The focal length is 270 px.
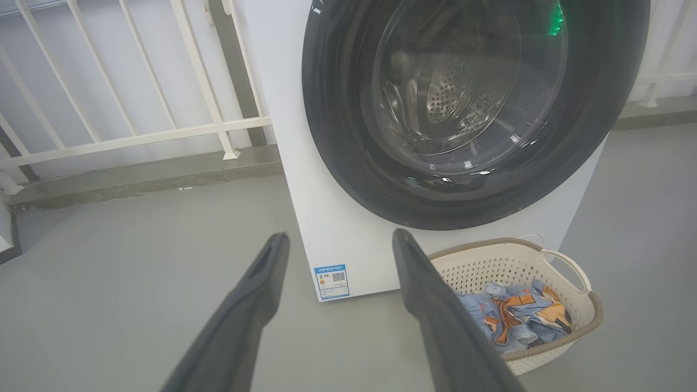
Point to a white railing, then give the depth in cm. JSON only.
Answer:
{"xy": [136, 131], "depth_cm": 120.4}

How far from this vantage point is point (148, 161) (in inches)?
54.75

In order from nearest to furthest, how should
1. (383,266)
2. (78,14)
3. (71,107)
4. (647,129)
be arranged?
1. (383,266)
2. (78,14)
3. (71,107)
4. (647,129)

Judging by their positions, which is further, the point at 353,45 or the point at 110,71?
the point at 110,71

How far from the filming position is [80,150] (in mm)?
1211

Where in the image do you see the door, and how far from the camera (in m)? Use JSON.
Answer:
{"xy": [349, 136], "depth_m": 0.393}

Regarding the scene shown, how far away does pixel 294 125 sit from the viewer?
0.396 meters

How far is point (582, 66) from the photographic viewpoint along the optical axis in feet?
1.222

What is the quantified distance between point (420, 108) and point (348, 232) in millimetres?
255

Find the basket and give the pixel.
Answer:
(572, 278)

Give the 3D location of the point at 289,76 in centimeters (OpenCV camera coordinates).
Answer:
(-8.1, -18.0, 35.9)

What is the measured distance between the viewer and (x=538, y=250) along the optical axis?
0.539 m

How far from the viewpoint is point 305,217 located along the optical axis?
487 mm

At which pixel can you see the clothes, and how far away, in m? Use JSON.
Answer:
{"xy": [517, 319], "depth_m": 0.477}

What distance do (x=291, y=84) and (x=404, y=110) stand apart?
0.190 m

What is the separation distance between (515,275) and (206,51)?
133.8 centimetres

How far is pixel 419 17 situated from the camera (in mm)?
354

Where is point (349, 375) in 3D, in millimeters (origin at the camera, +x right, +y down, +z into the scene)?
(0, 317, 506)

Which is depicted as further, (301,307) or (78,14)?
(78,14)

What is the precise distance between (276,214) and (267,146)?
490 mm

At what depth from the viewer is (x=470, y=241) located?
0.573 m
